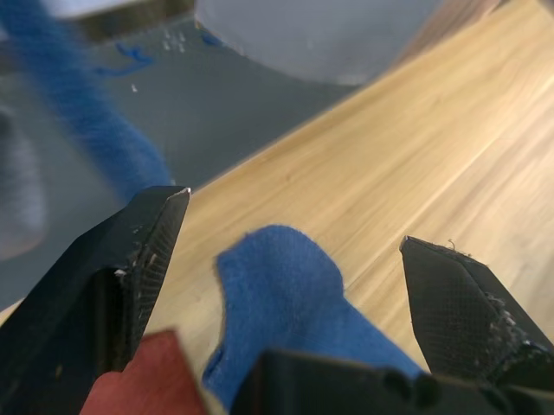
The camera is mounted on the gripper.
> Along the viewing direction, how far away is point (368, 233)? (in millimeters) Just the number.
223
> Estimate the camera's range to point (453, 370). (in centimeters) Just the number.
7.7
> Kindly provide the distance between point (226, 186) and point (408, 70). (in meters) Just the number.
0.197
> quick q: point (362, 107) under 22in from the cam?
yes
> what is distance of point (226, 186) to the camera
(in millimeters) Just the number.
215
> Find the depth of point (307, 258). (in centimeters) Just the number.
19.6
